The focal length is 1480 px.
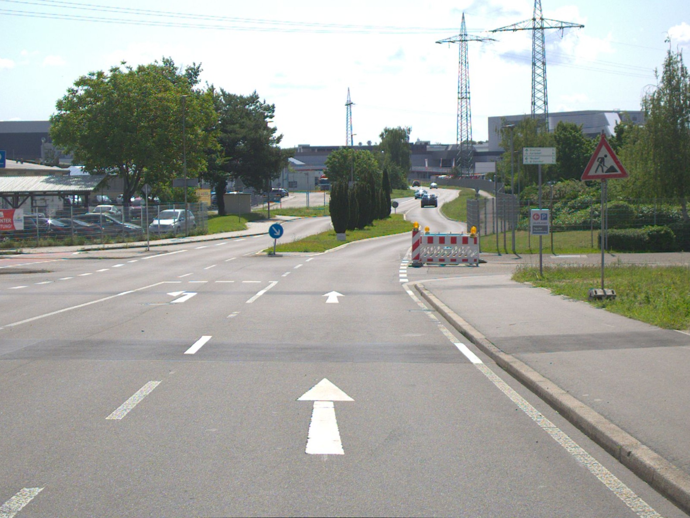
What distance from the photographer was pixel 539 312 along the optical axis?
2434 centimetres

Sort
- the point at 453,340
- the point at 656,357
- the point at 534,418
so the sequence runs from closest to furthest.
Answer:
1. the point at 534,418
2. the point at 656,357
3. the point at 453,340

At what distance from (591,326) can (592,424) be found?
9.54m

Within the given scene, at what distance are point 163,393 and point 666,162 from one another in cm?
5081

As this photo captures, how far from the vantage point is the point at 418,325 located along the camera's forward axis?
23256 millimetres

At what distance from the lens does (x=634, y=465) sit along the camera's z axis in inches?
375

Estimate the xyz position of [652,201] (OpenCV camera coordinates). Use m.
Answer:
(14.03, -2.58, 67.75)

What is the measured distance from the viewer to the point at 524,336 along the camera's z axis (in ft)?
64.0

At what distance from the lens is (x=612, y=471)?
954 cm

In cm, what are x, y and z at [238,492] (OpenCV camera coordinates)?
(-62, 135, 861)

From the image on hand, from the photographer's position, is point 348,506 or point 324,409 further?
point 324,409

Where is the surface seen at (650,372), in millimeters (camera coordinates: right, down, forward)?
(2979, 1096, 14467)

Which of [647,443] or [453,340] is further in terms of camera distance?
[453,340]

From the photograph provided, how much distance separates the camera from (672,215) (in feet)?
214

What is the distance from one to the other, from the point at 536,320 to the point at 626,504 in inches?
547

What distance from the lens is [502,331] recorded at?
2059cm

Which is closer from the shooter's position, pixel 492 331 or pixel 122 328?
pixel 492 331

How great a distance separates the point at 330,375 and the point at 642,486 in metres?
6.74

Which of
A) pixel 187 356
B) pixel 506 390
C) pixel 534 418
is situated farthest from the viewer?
pixel 187 356

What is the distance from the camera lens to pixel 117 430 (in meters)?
11.1

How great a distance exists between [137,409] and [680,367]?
561 cm

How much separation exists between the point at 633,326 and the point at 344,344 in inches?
160

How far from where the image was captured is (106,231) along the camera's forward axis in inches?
2988
